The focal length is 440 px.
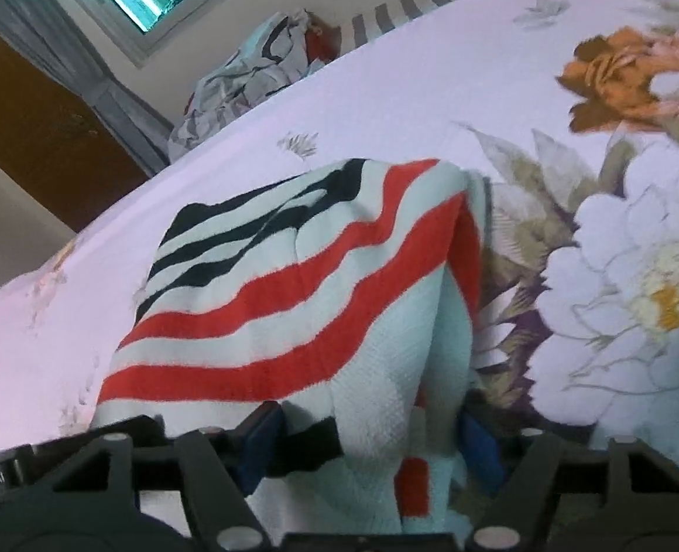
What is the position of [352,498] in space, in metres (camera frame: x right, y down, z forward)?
(0.003, 0.066, 0.118)

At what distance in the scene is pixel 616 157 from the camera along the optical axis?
16.8 cm

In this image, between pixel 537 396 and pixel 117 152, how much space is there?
232.1 centimetres

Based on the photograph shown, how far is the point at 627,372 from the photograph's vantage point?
12.1cm

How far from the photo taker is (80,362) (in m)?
0.390

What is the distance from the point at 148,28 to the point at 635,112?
2.089 metres

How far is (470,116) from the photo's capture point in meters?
0.246

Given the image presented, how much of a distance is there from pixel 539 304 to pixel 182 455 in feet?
0.449

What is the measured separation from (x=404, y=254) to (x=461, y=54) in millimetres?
232

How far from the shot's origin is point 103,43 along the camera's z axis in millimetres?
1591

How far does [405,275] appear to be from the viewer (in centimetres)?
14.0

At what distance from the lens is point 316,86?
40.4 cm

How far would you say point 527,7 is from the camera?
0.287m

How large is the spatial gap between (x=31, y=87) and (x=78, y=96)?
0.378 metres

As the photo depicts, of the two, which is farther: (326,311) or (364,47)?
(364,47)

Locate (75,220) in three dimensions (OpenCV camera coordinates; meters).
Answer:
(-1.641, -0.374, 2.340)

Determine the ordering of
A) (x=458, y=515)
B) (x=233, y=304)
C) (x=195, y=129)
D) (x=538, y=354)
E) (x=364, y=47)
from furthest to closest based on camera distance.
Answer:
(x=195, y=129), (x=364, y=47), (x=233, y=304), (x=538, y=354), (x=458, y=515)

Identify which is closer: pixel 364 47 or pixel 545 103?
pixel 545 103

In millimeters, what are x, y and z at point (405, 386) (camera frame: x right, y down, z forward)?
(19, 32, 121)

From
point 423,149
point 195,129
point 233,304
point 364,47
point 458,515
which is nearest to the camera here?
point 458,515

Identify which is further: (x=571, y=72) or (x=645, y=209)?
(x=571, y=72)

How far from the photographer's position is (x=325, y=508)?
12.2 centimetres

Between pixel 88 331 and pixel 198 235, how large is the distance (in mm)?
253
